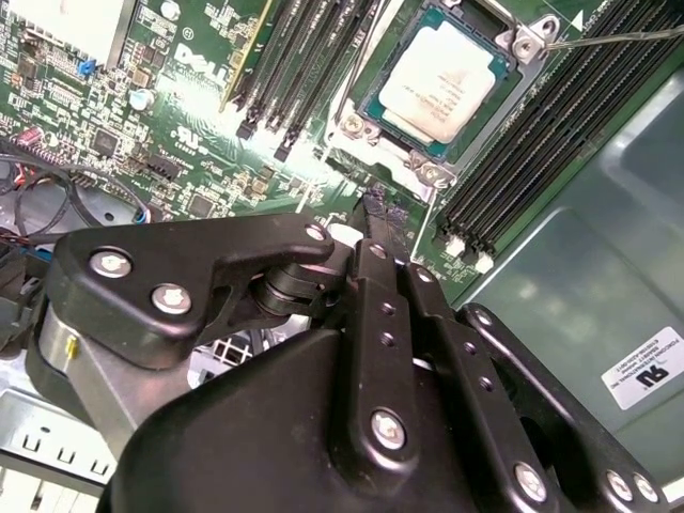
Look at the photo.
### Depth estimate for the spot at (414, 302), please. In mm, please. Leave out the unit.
112

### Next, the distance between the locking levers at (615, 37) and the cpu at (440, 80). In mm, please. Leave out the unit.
68

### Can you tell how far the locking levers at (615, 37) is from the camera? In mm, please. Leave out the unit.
149

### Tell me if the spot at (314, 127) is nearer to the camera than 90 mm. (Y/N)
N.

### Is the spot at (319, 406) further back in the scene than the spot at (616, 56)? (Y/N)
N.

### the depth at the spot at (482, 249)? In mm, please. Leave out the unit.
236

